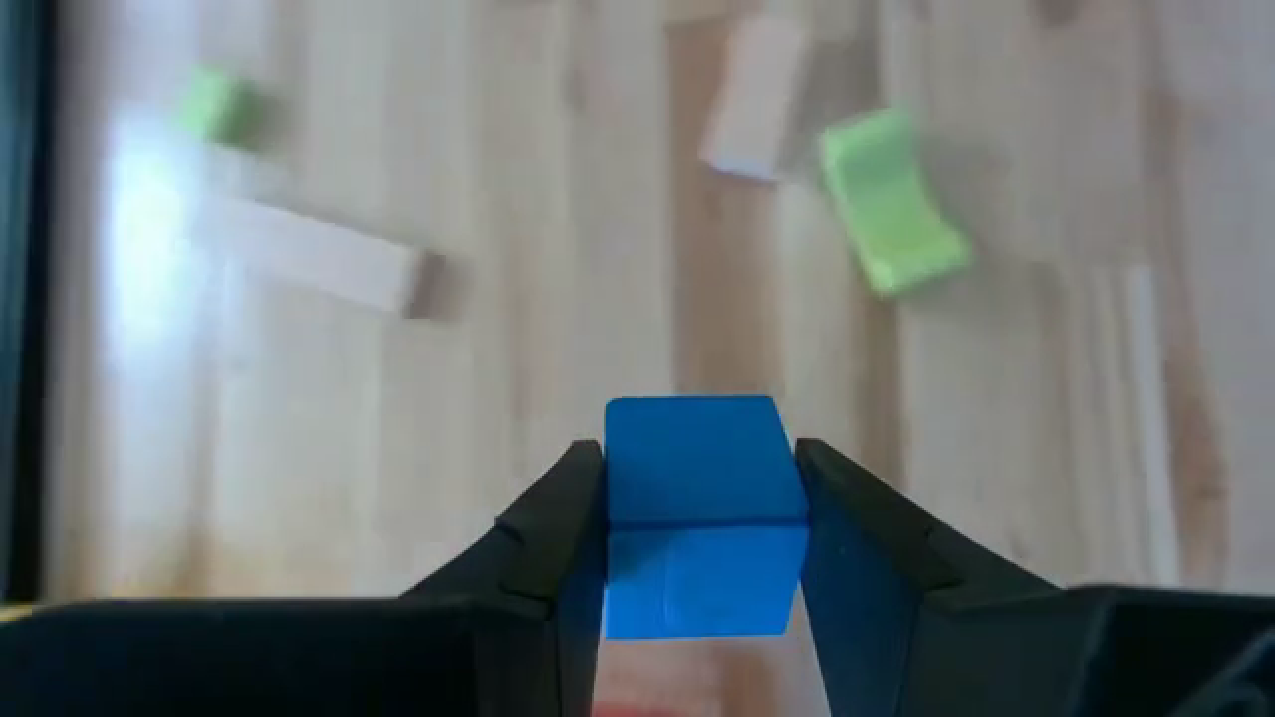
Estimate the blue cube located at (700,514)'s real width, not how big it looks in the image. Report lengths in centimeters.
2.8 cm.

